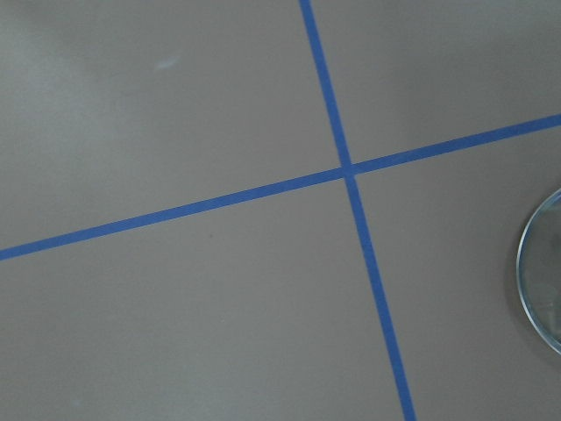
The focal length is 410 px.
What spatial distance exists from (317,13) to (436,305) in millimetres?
290

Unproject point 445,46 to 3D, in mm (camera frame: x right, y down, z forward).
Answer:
(150, -151, 370)

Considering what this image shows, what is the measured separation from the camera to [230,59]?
0.39 meters

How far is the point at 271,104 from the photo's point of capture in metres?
0.38

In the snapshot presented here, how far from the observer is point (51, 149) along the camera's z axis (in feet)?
1.32

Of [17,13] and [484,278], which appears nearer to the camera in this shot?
[484,278]

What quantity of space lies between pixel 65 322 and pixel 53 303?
2.1 cm

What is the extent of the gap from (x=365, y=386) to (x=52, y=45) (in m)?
0.45

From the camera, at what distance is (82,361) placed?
0.40 m

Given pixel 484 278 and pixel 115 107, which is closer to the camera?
pixel 484 278

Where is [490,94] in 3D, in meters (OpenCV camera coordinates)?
(0.189, -0.106, 0.365)

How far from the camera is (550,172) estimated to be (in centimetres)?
35.9

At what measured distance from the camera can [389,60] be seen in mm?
374

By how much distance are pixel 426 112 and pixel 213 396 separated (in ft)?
1.08

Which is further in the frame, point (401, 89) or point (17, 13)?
point (17, 13)

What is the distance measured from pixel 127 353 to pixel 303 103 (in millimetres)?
292

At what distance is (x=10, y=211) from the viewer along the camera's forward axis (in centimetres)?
40.6

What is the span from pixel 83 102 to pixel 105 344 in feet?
0.78

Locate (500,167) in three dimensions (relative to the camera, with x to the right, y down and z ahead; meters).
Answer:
(0.196, -0.040, 0.363)

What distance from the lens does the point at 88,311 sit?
0.40 metres

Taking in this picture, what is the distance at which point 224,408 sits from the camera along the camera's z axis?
0.38 metres
